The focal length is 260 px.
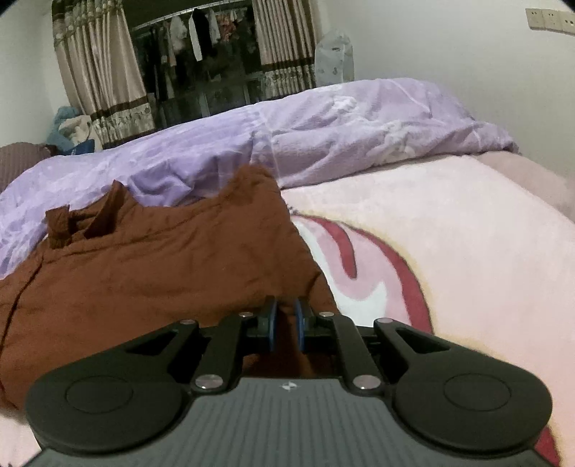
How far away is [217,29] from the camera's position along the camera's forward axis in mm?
2151

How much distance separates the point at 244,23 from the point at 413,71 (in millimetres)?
2108

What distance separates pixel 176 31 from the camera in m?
2.033

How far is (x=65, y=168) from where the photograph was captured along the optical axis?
1.121 meters

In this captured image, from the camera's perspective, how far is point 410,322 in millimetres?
173

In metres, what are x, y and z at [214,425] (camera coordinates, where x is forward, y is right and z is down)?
(0.042, -0.015, 0.036)

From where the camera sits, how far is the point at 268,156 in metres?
0.389

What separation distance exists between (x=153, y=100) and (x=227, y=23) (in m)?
1.186

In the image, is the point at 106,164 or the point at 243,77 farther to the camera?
the point at 243,77

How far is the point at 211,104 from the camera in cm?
291.5

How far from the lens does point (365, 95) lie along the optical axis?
0.567 meters

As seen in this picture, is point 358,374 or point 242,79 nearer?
point 358,374

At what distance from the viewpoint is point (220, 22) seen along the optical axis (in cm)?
211.0

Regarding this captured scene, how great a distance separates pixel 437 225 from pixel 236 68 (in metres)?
3.249

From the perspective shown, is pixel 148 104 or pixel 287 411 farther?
pixel 148 104

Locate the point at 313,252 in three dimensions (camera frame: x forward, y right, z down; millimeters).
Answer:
(262, 24, 11)

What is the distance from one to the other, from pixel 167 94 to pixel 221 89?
2.212ft
